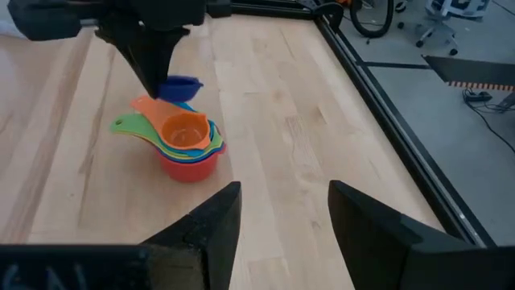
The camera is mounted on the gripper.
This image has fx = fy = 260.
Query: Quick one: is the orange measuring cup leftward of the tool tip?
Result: yes
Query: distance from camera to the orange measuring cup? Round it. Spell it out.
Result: thirty-three centimetres
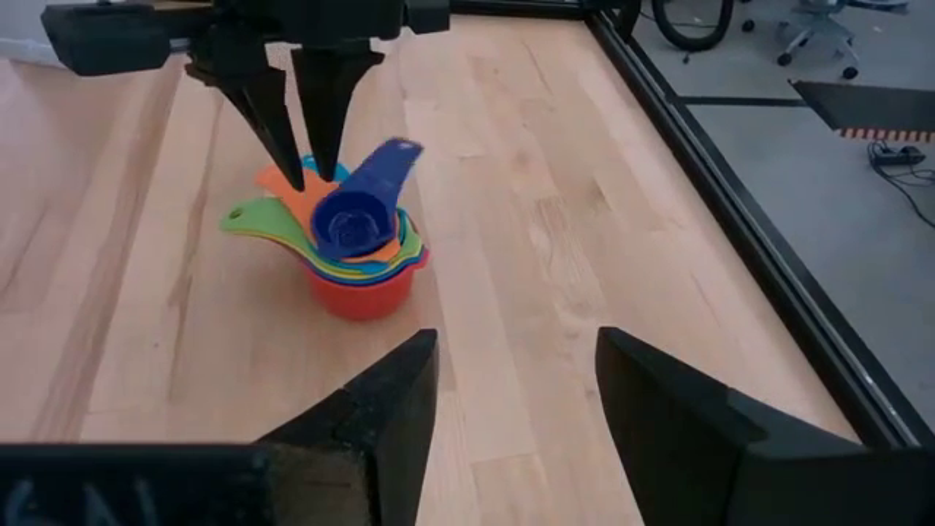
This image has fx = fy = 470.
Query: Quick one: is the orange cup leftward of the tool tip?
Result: yes
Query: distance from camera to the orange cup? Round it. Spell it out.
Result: thirty-three centimetres
